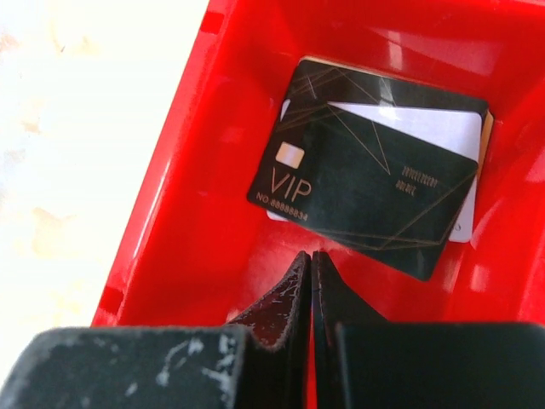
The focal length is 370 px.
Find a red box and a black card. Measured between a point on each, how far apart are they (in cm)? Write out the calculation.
Red box: pixel (532, 54), depth ≈ 12.0 cm
Black card: pixel (354, 179), depth ≈ 15.6 cm
Offset in the image plane ≈ 6.7 cm
Depth offset = 15.6 - 12.0 = 3.6 cm
Distance = √(offset in the image plane² + depth offset²) = √(6.7² + 3.6²) = 7.6 cm
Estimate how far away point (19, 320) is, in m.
0.199
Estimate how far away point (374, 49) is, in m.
0.151
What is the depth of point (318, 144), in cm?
16.0
